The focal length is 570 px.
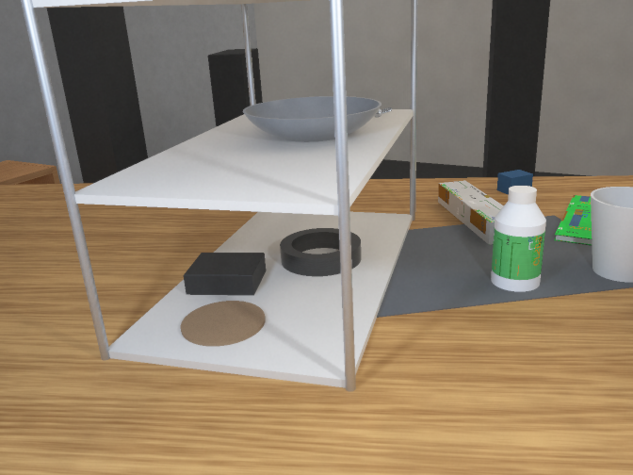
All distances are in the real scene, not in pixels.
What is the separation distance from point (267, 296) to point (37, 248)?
16.78 inches

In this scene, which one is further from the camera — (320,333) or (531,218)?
(531,218)

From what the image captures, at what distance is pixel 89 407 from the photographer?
20.13 inches

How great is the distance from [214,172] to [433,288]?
295 mm

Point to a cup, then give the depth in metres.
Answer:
(627,231), 0.642 metres

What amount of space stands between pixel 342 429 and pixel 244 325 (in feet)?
0.59

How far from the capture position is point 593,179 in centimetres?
105.6

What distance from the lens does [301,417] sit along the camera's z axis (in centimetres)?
48.3

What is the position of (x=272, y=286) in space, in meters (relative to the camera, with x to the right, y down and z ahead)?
(-0.053, 0.060, 0.695)

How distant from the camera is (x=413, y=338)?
58.6cm

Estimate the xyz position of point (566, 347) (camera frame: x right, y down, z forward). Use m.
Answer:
(0.244, 0.107, 0.557)

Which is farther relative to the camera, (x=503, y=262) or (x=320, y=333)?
(x=503, y=262)

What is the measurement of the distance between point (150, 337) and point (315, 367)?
0.605ft

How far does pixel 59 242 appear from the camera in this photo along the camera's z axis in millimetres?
898

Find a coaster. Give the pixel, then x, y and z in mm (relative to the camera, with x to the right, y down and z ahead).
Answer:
(222, 323), at (-99, 91, 611)

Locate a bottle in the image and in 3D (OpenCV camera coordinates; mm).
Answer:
[518,241], at (227, 5, 643)

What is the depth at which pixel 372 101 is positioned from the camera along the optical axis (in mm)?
720

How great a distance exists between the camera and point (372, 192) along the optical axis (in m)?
1.05

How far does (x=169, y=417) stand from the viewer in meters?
0.49
